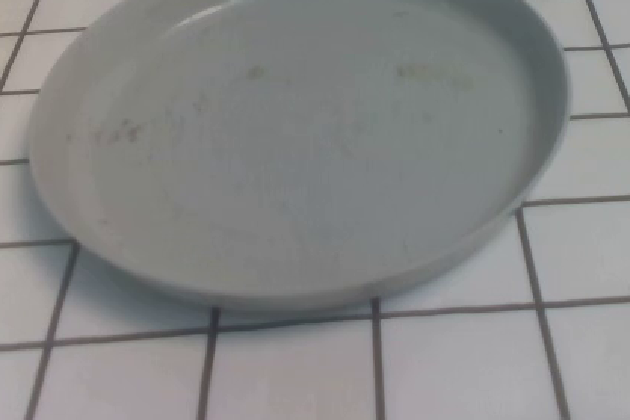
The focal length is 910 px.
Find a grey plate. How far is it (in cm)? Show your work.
Location: (295, 127)
Edges: (30, 126), (562, 126)
Apparent span = 562 - 30 = 532 px
Real span ≈ 18.4 cm
Distance = focal length * real span / apparent span = 910 * 18.4 / 532 = 31.5 cm
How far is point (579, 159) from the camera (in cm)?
31.4
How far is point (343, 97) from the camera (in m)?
0.344
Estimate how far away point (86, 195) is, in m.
0.311
